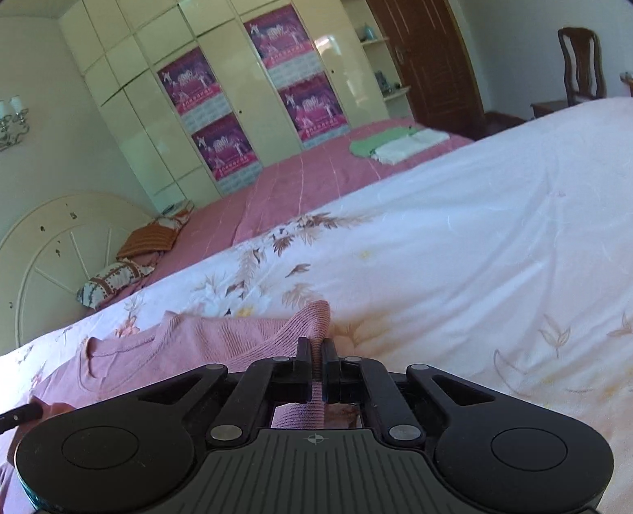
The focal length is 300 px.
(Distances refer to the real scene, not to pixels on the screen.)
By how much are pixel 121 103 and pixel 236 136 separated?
100.5 centimetres

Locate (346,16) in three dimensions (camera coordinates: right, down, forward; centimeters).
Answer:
(21.1, -174.3, 168.9)

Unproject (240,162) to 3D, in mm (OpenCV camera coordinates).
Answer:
(-572, -719, 2189)

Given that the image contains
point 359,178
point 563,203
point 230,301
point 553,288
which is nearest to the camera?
point 553,288

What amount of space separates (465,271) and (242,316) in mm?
181

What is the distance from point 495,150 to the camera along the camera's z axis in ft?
0.963

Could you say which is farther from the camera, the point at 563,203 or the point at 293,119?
the point at 293,119

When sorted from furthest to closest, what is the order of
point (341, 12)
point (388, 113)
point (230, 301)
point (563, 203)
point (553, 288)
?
point (388, 113) > point (341, 12) > point (230, 301) > point (563, 203) > point (553, 288)

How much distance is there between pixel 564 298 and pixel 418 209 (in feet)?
0.508

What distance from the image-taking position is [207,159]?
7.054 feet

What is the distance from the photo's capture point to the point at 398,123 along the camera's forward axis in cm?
150.4

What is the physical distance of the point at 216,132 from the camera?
2060 millimetres

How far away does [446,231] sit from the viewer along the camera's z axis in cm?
22.4

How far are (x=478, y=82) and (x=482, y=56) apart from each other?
29.8 centimetres

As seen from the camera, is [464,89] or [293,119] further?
[464,89]

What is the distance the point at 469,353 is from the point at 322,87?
7.338 ft

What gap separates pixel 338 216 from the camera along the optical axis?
316 millimetres

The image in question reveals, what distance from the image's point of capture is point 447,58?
2.222 meters

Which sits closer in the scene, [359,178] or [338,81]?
[359,178]

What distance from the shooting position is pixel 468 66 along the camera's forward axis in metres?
2.259

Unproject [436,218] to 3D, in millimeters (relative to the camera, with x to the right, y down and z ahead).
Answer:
(101, -33, 242)

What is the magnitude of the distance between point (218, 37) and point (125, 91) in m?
0.812

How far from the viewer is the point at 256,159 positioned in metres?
2.190
